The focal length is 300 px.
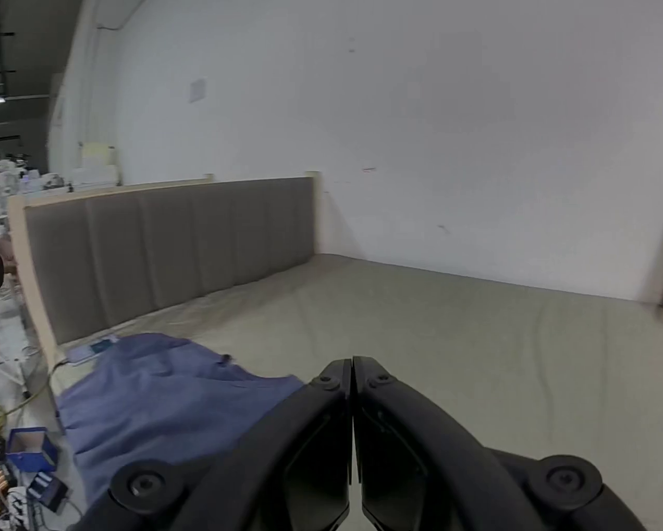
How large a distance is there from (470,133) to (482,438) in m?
0.961

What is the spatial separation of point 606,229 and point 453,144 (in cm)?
65.2

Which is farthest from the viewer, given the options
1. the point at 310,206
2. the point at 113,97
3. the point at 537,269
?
the point at 113,97

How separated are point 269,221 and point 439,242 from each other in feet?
2.165

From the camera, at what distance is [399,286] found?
1.027 m

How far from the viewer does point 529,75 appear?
2.372 ft

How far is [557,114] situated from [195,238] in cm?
126.8

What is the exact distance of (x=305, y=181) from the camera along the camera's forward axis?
1.240 m

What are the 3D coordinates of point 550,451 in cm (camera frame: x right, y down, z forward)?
(32.2, 30.0, 31.3)

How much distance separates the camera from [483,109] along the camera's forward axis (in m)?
0.860

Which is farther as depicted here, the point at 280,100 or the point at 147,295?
the point at 280,100

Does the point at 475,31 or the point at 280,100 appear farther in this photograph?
the point at 280,100

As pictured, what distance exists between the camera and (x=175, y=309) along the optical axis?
823mm

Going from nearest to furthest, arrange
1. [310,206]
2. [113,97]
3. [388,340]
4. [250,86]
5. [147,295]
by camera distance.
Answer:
[388,340], [147,295], [310,206], [250,86], [113,97]

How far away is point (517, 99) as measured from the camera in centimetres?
78.0

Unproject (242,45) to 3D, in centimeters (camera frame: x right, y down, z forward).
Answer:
(-58.8, -132.4, 143.7)

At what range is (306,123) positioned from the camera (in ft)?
4.287

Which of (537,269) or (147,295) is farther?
(537,269)

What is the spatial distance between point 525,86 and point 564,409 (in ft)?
3.251

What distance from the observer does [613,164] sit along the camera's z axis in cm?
64.2

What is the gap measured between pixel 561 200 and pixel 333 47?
1168 millimetres

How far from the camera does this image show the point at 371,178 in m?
1.195

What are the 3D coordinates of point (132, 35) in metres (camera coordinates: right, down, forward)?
(-2.590, -2.723, 2.376)
